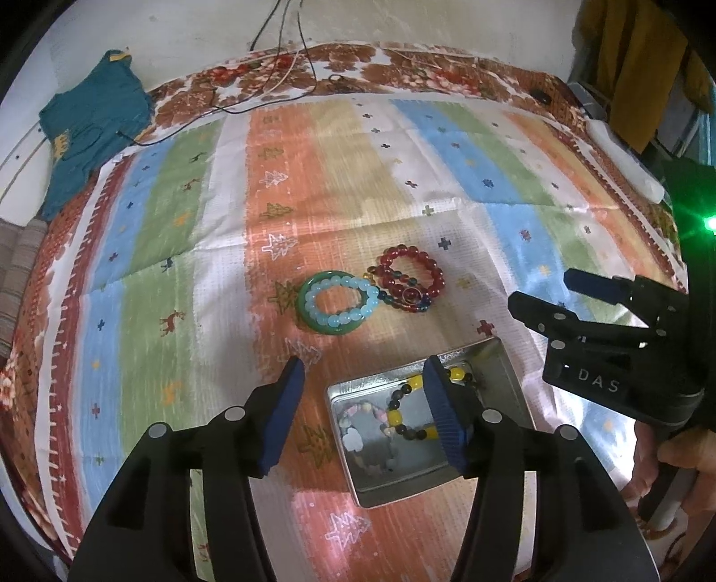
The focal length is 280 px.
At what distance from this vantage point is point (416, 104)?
52.7cm

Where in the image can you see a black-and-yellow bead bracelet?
(402,410)

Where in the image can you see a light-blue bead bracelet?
(340, 298)

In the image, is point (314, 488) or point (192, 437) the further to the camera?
point (314, 488)

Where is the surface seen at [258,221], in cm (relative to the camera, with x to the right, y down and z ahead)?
(-13.2, -9.4, 32.3)

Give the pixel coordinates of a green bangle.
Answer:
[312,322]

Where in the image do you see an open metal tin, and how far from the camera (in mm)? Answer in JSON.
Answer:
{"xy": [509, 381], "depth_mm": 189}

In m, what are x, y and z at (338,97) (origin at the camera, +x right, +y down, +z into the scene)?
(-0.057, -0.455, 0.514)

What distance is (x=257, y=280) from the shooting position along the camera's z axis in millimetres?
282

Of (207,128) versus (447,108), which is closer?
(207,128)

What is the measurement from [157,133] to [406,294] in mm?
710

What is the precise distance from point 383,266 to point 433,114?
0.449 meters

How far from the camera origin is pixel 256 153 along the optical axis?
0.391m

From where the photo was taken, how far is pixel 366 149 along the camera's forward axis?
410 mm

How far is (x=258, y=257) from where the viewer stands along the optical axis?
296 mm

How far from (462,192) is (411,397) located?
301 mm

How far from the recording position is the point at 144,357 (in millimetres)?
226

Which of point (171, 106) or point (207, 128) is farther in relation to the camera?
point (171, 106)

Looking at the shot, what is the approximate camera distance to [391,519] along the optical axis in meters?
0.177

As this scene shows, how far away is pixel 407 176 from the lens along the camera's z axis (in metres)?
0.379

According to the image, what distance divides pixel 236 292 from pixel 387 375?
181 mm
